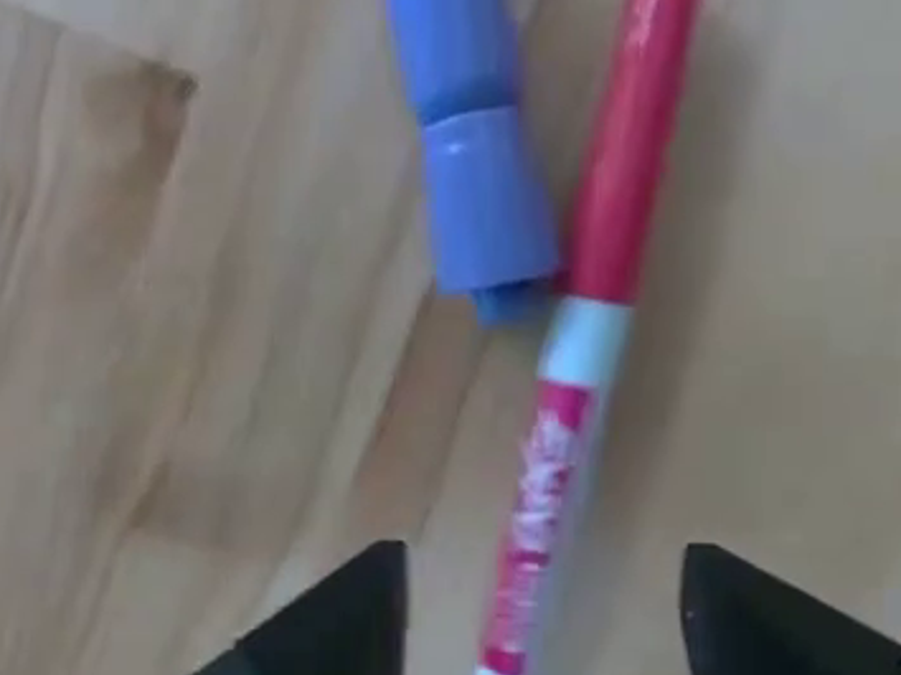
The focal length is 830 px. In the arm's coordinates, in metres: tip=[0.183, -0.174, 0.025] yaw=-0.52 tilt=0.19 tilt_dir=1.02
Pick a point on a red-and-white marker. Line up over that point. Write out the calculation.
Red-and-white marker: at (552, 437)
Spot straight below the gripper: (547, 542)
Gap right in the image ≈ 0.000 m
Gap up in the image ≈ 0.017 m
Image right, in the arm's axes = (cos(yaw), sin(yaw)) = (cos(-0.52), sin(-0.52)) = (0.868, -0.497)
Image up, in the arm's axes = (-sin(yaw), cos(yaw)) = (0.497, 0.868)
Move = gap right · image right + gap up · image up = 0.000 · (0.868, -0.497) + 0.017 · (0.497, 0.868) = (0.008, 0.015) m
Goal = tip + move = (0.183, -0.174) + (0.008, 0.015) = (0.191, -0.159) m
Length of the move = √(0.008² + 0.015²) = 0.017 m
Already lined up (within 0.02 m)? 0.017 < 0.02, so yes
